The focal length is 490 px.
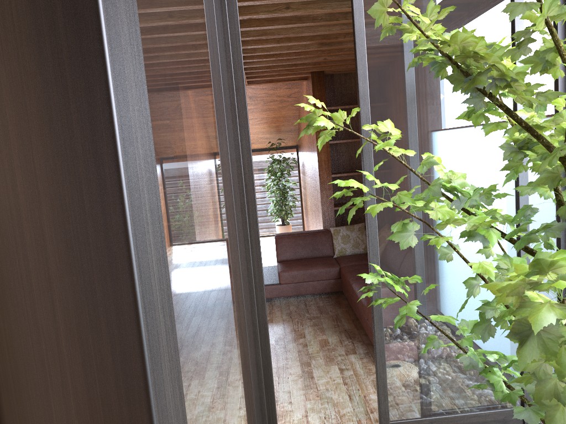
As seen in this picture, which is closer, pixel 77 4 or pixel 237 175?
pixel 77 4

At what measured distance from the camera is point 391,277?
155cm

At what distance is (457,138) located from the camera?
226 cm

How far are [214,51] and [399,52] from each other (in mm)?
995

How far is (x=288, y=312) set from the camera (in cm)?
451

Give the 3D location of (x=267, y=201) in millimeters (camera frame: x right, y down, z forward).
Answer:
(-408, -229, 8612)

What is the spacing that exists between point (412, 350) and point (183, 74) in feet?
6.37

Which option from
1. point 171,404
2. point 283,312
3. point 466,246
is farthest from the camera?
point 283,312

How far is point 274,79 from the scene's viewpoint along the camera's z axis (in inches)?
230

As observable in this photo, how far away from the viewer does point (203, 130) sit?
1.06 meters

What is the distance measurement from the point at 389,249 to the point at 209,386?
1624 millimetres

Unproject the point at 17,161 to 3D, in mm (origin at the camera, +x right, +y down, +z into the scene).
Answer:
(-99, -19, 178)

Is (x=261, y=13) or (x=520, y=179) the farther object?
(x=261, y=13)

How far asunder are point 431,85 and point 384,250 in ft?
2.57

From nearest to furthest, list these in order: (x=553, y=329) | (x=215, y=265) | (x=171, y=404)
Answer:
(x=171, y=404) → (x=553, y=329) → (x=215, y=265)

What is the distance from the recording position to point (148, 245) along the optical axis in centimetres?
21

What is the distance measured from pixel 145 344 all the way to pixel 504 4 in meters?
2.46

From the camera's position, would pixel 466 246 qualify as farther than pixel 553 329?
Yes

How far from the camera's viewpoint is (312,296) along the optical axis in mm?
4931

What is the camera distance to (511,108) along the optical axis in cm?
226

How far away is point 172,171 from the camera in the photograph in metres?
0.66

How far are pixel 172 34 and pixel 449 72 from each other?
5.74ft

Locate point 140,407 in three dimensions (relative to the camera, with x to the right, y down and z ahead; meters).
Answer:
(-0.06, 0.08, 0.19)
